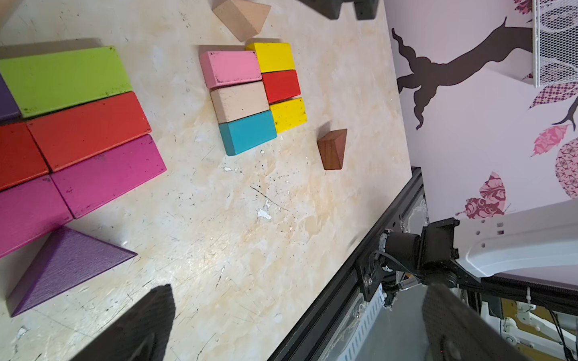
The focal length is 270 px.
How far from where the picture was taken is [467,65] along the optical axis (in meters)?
0.607

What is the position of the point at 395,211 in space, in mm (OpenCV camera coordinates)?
(229, 59, 582)

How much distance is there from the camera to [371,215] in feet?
1.670

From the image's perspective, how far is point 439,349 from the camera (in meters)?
0.090

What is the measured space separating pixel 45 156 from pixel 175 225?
0.097 m

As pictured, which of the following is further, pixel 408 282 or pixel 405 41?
pixel 405 41

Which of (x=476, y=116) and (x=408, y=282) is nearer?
(x=408, y=282)

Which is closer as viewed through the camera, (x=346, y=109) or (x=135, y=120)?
(x=135, y=120)

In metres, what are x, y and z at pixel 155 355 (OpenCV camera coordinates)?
(-0.044, 0.054, 0.097)

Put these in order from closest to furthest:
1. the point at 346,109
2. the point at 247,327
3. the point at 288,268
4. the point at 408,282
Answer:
1. the point at 247,327
2. the point at 288,268
3. the point at 346,109
4. the point at 408,282

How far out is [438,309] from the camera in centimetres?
9.0

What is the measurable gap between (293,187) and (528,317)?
4.502 ft

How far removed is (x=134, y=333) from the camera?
83 millimetres

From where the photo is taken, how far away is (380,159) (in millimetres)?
549

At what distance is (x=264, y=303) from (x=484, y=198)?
0.664 meters

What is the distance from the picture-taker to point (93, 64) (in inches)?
6.59

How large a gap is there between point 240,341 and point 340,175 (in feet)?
0.821

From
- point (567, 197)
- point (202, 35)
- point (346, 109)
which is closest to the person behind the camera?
point (202, 35)

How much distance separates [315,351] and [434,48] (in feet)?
2.190

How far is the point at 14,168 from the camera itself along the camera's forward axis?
0.145 metres

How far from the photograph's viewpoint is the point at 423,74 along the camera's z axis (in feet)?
2.206

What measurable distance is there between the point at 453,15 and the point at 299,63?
0.488m

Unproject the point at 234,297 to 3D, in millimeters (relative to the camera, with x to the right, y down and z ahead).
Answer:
(-52, 103, 272)
